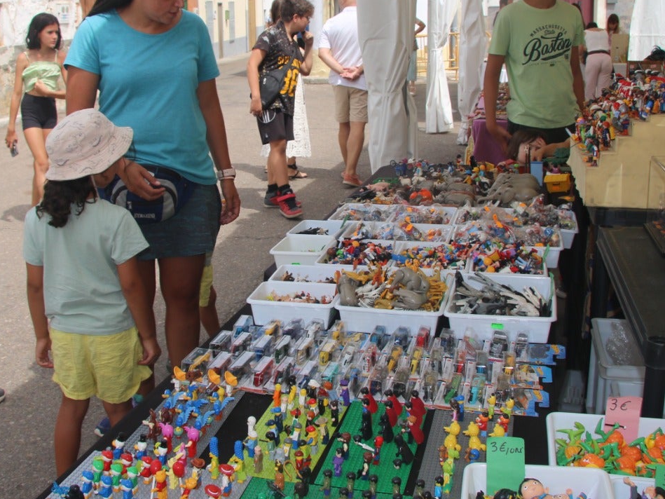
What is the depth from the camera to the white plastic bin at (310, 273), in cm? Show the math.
Opposite edges: (273, 272), (340, 274)
True span across the view ≈ 25.2 cm
Span in the image = √((340 − 273)² + (274 − 272)²) = 67 px
Focal length ≈ 780 px
Distance = focal length × true span / span in the image = 780 × 25.2 / 67 = 293.4 cm
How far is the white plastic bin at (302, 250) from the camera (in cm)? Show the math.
Opposite edges: (270, 250), (333, 244)
True span across the view ≈ 27.1 cm
Span in the image = √((333 − 270)² + (250 − 244)²) = 63 px
Distance = focal length × true span / span in the image = 780 × 27.1 / 63 = 335.5 cm
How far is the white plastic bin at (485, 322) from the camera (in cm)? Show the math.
Opposite edges: (446, 307), (556, 312)
True span across the view ≈ 33.3 cm
Span in the image = √((556 − 446)² + (312 − 307)²) = 110 px
Distance = focal length × true span / span in the image = 780 × 33.3 / 110 = 236.1 cm
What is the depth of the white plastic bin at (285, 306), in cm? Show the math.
Opposite edges: (246, 302), (334, 304)
True span across the view ≈ 29.2 cm
Span in the image = √((334 − 246)² + (304 − 302)²) = 88 px
Distance = focal length × true span / span in the image = 780 × 29.2 / 88 = 258.8 cm
